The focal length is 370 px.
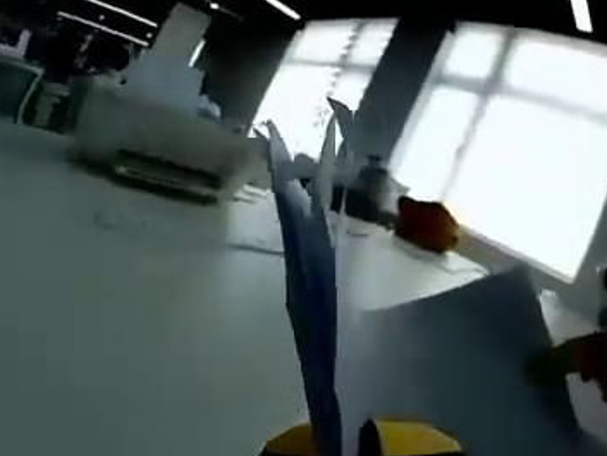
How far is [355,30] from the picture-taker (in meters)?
3.664

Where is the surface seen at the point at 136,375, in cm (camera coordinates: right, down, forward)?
(-9.9, 8.2, 18.1)

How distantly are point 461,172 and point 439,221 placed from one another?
1205 mm

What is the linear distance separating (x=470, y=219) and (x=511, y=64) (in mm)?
1325

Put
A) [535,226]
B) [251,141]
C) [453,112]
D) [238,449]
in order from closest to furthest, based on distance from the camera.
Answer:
[238,449] → [251,141] → [535,226] → [453,112]

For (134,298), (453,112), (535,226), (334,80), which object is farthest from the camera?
(334,80)

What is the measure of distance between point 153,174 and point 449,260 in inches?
46.07

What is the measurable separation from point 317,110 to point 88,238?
3729 millimetres

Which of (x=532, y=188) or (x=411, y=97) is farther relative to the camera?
(x=411, y=97)

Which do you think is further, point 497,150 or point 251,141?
point 497,150

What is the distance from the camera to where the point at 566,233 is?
186.6cm

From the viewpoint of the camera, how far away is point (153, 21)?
500.0 centimetres

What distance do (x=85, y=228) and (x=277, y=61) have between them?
4819 millimetres

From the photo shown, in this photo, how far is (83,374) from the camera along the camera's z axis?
6.35 inches

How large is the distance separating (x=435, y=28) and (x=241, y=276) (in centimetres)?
333.9

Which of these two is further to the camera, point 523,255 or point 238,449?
point 523,255

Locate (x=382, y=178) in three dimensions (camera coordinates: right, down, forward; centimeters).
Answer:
(53.8, -34.6, 243.1)

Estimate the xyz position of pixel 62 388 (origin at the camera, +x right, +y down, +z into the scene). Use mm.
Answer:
(-129, 79, 144)

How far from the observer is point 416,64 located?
291.6cm

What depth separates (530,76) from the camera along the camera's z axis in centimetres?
218.5

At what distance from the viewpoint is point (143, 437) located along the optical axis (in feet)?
0.457

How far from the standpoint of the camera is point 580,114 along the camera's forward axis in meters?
1.877

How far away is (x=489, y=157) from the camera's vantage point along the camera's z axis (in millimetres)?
2366
